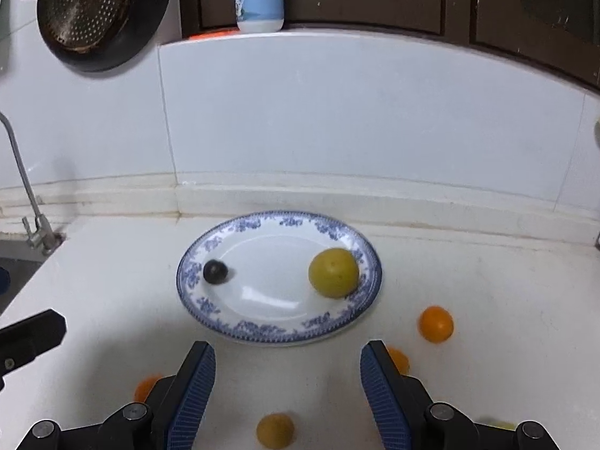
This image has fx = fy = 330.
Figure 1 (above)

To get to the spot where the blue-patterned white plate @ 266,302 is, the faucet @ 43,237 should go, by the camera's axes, 36.5 cm right, 7.7 cm down and 9.4 cm back.
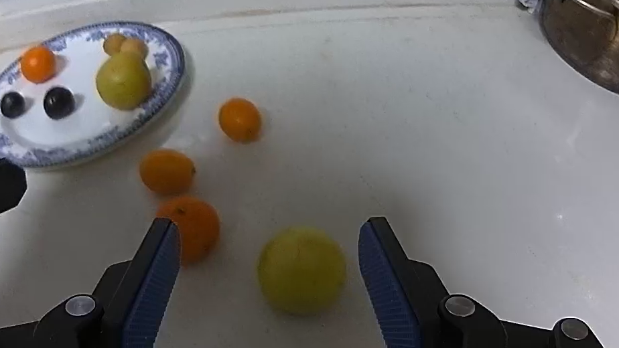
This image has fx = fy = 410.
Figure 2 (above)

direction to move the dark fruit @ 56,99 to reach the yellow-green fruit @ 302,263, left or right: right
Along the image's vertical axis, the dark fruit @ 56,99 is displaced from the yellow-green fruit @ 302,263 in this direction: up.
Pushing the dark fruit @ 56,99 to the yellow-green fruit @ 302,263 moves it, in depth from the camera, closer
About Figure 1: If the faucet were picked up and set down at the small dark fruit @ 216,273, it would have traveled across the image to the right.
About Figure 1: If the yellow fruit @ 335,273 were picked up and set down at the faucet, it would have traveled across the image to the left.
